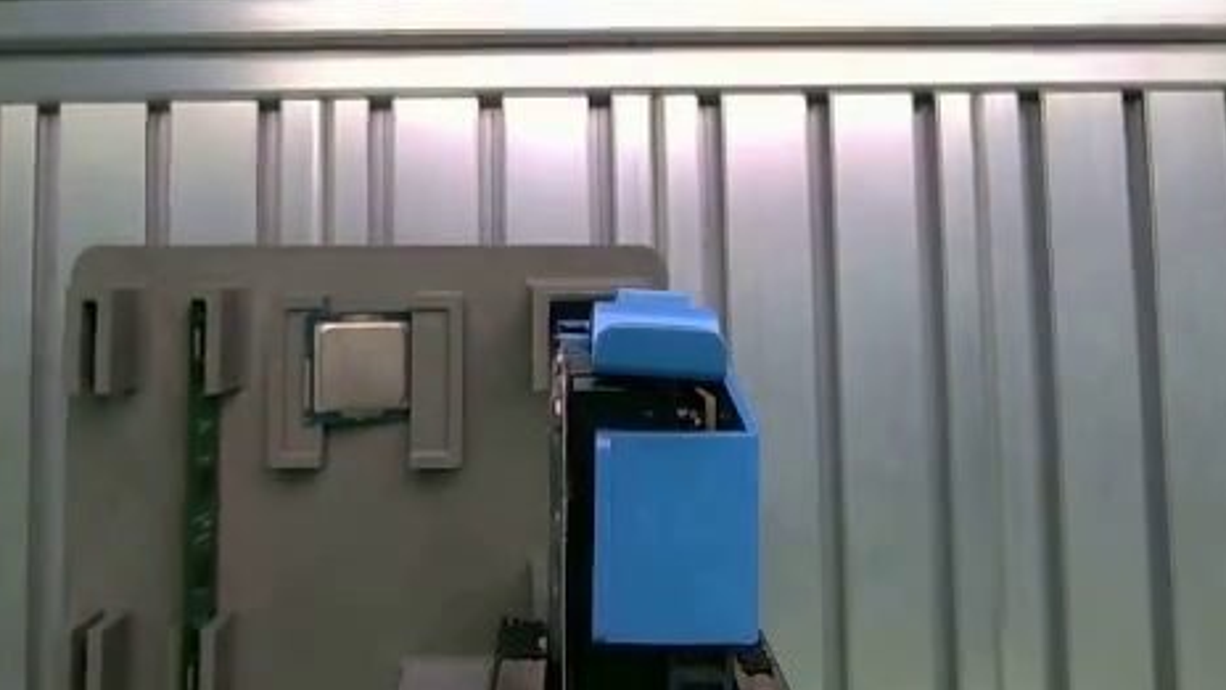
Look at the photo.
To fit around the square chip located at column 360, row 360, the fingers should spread 3.1 centimeters.
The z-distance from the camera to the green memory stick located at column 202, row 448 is 34.1 centimeters.
